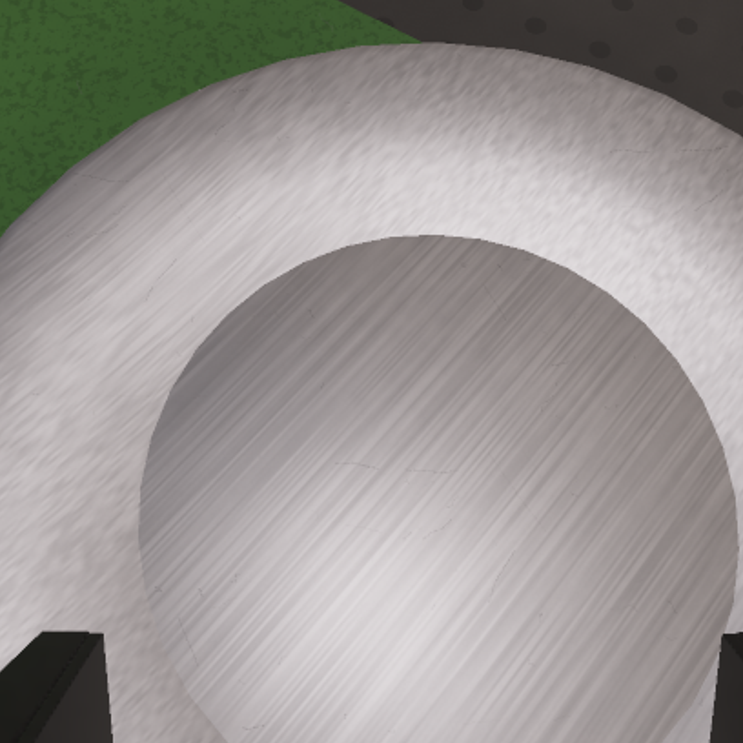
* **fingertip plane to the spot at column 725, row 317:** 113 millimeters
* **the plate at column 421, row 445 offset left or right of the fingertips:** right 7 millimeters
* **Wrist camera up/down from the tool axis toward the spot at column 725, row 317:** up
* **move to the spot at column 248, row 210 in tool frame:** left 40 millimeters / up 59 millimeters / forward 128 millimeters
